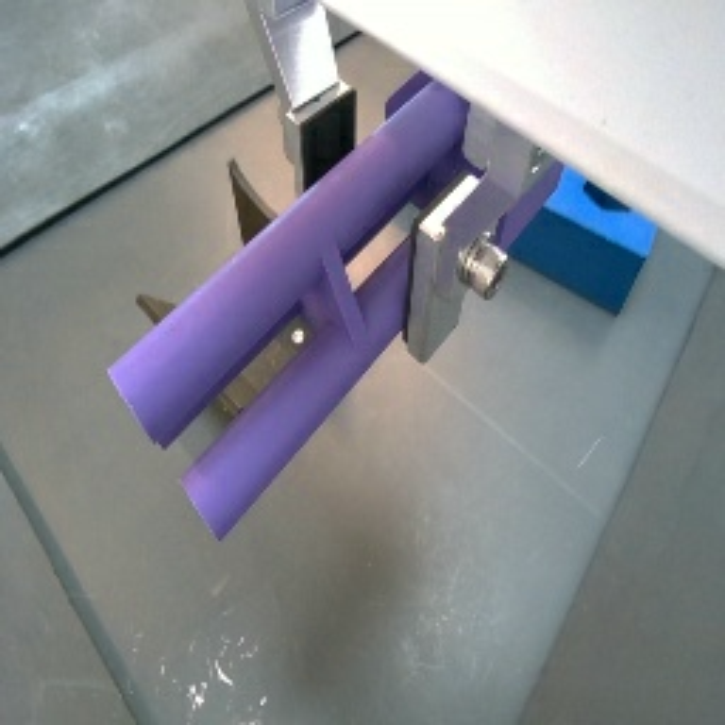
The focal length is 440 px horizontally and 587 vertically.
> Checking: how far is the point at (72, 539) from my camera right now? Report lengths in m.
0.281
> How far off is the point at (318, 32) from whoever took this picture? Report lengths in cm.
12.5
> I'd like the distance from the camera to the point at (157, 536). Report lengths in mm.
282
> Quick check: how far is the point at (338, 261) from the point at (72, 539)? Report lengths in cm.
26.9
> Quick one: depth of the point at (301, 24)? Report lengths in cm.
12.1
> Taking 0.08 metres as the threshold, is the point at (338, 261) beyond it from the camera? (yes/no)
Yes
